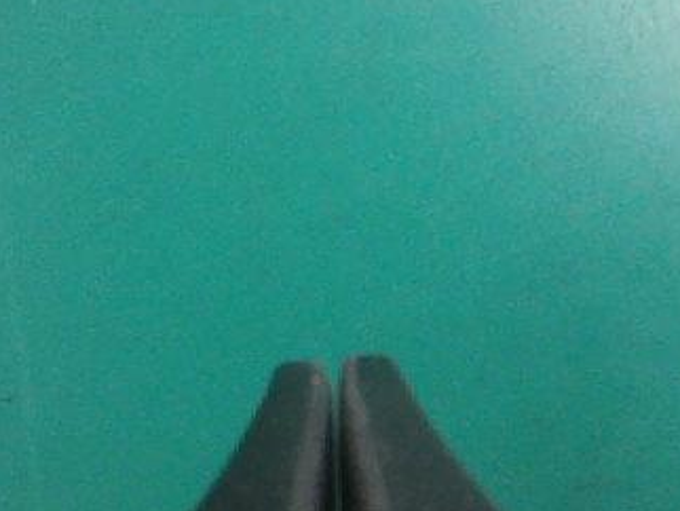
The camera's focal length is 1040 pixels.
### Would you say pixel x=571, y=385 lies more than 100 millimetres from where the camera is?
yep

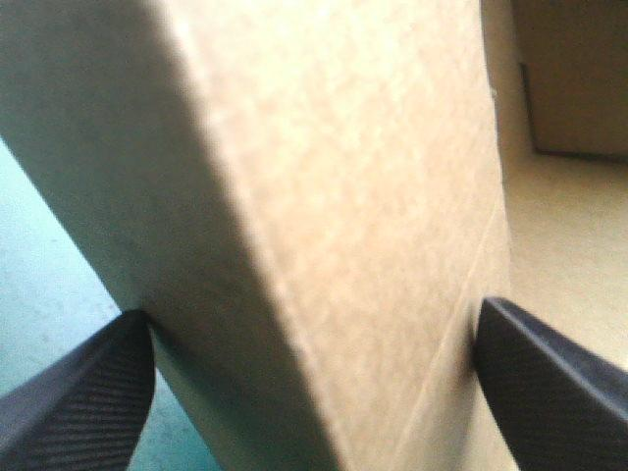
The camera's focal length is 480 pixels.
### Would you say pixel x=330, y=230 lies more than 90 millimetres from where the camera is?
nope

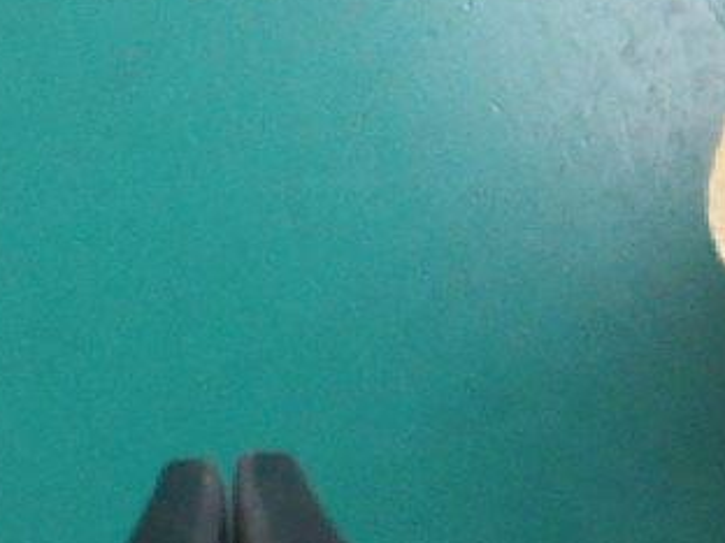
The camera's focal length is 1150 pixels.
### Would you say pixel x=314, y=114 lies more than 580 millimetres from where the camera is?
nope

